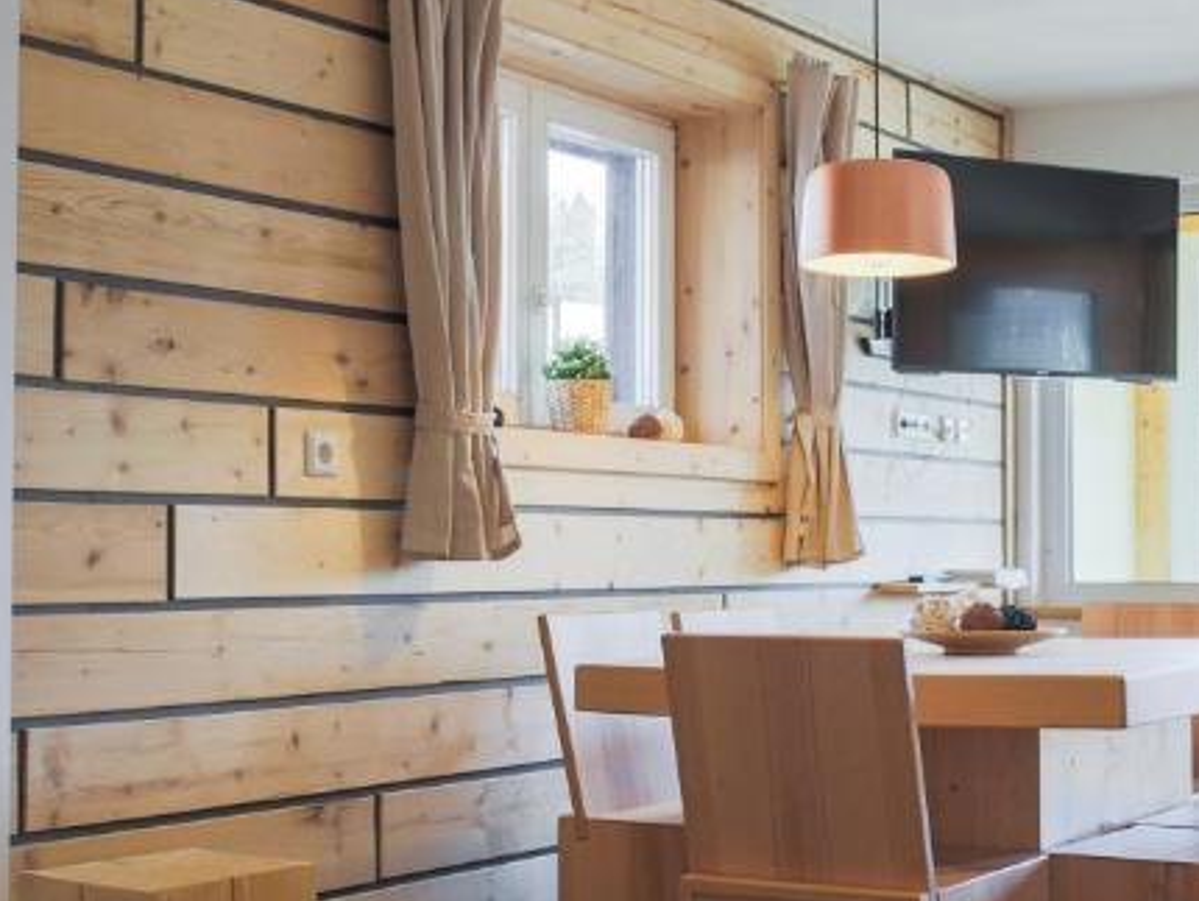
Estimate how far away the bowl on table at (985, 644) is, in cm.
377.3
